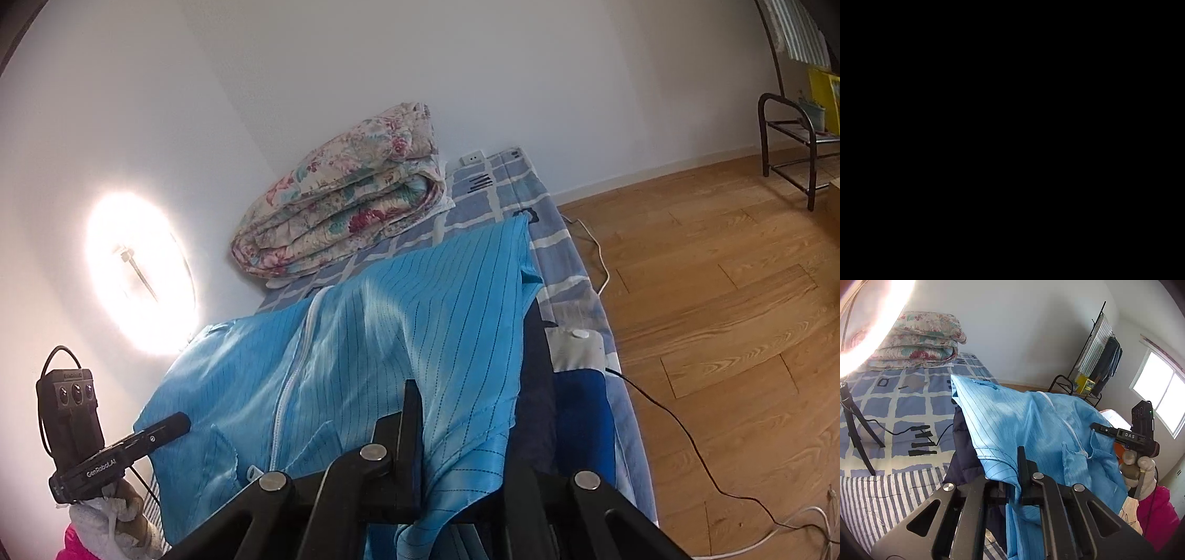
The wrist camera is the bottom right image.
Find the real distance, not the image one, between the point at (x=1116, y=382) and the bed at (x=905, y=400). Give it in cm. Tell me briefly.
Just about 338.7 centimetres.
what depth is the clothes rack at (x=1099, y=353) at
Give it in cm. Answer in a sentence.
Its depth is about 150.0 centimetres.
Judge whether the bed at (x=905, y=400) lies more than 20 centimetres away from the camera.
Yes
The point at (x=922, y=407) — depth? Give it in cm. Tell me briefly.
Approximately 41.2 centimetres.
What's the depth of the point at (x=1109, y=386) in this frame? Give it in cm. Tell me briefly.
About 237.5 centimetres.
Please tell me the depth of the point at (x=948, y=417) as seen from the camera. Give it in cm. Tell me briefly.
Around 42.8 centimetres.
